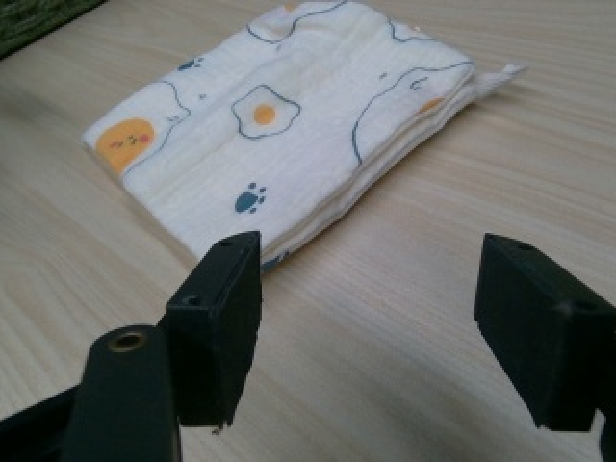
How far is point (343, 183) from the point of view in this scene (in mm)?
162

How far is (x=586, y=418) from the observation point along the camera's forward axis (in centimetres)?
6.8

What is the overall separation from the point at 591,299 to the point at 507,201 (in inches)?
4.04

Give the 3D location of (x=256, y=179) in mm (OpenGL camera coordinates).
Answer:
(-21, 22, -178)

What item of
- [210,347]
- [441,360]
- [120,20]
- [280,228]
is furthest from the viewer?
[120,20]

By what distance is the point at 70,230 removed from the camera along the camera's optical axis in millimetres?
199

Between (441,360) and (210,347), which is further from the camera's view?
(441,360)

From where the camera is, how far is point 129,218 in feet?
0.643

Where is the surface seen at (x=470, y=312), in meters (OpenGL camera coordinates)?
(0.054, -0.027, -0.136)

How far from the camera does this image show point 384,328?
5.50 inches

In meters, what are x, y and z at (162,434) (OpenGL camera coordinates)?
(-0.017, -0.023, -0.049)

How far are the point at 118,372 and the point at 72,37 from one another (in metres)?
0.352

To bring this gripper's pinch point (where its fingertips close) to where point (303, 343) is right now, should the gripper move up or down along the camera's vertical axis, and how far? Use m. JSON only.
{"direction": "down", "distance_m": 0.032}

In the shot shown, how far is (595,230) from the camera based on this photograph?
0.474 ft

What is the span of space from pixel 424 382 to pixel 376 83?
0.132 m

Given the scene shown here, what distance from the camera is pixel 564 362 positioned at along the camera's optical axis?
0.215 feet

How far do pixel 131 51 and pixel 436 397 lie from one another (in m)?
0.292

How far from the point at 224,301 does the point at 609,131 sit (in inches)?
7.09

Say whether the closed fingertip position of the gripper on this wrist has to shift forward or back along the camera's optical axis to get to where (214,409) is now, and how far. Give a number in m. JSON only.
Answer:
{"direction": "back", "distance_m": 0.040}

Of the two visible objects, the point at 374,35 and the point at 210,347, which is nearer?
the point at 210,347

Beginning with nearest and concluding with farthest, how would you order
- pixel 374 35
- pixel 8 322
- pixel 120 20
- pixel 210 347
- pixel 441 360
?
pixel 210 347 < pixel 441 360 < pixel 8 322 < pixel 374 35 < pixel 120 20

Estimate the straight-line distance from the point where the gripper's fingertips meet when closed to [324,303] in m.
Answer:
0.044

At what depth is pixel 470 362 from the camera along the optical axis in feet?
0.417

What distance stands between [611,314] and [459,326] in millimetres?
75

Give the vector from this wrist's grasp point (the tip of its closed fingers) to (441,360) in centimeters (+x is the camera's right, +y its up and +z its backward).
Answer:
(2.8, -3.4, -1.8)

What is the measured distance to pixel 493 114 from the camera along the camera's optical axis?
18.9 centimetres

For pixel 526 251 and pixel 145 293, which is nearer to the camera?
pixel 526 251
